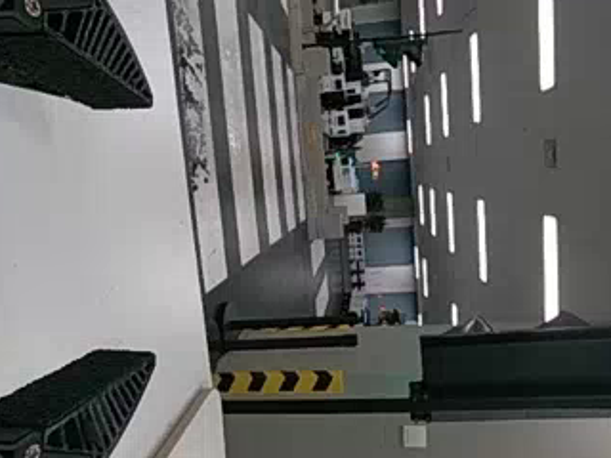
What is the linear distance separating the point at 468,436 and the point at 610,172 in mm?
2084

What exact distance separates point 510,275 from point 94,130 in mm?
5474

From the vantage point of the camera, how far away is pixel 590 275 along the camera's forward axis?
10.511 ft

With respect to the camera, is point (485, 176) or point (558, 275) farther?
point (485, 176)

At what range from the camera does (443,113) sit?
8.176 m

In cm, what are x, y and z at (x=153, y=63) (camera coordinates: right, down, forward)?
(-19.4, -21.1, 52.7)

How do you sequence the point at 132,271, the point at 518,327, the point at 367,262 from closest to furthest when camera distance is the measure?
the point at 132,271
the point at 518,327
the point at 367,262

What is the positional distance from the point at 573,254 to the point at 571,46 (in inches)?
66.83

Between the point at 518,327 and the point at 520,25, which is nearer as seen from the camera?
the point at 518,327

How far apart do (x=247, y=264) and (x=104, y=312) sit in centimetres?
297.8

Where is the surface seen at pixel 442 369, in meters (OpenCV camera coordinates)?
(0.502, 0.517, 1.520)

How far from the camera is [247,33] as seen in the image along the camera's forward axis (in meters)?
3.818

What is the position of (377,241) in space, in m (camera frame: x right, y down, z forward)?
(2.125, 0.369, 12.338)

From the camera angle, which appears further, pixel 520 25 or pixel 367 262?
pixel 367 262

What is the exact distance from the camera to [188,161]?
238.3cm

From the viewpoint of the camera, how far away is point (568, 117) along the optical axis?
3418mm

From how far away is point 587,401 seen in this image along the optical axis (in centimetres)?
133.2

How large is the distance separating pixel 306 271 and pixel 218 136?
3587mm

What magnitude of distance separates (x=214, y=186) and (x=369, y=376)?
153.8 centimetres

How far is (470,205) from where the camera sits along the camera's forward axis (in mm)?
6829

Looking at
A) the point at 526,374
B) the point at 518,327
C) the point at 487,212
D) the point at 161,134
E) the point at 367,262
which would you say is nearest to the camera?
the point at 161,134

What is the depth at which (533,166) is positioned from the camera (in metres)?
4.192

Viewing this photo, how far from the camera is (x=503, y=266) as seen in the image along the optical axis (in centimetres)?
535.5
